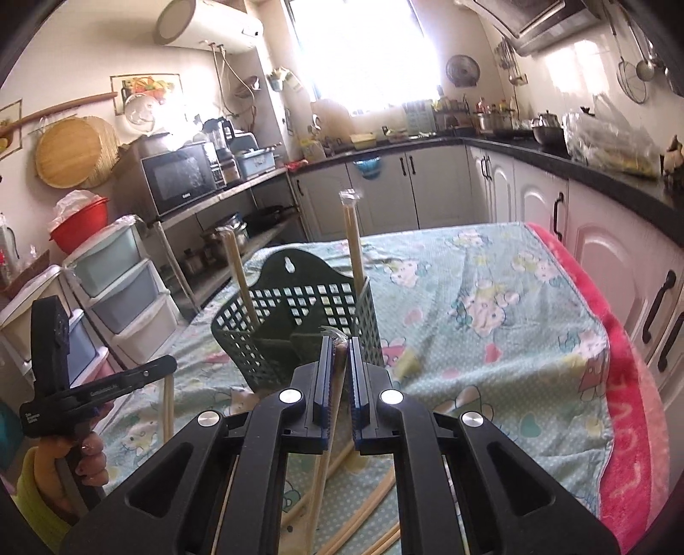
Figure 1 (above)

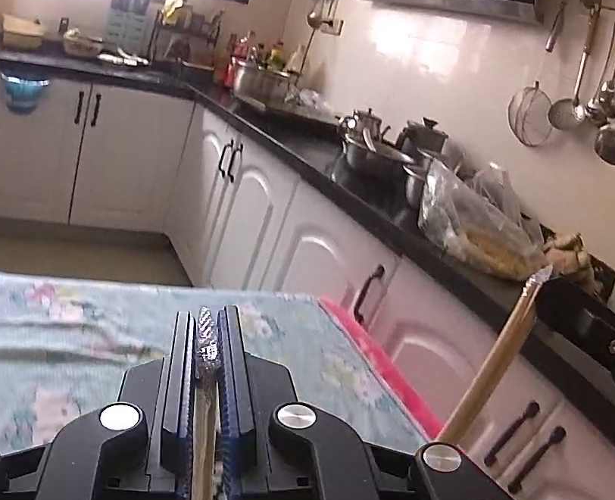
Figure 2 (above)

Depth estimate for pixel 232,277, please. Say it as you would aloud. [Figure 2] Fifty-four inches.
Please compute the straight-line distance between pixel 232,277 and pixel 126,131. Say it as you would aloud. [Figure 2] Twenty-nine inches.
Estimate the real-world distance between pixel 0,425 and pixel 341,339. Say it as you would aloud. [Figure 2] Twenty-one inches.
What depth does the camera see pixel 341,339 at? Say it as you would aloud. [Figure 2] Twenty-nine inches.
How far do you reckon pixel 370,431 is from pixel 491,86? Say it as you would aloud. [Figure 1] Ninety-five inches.
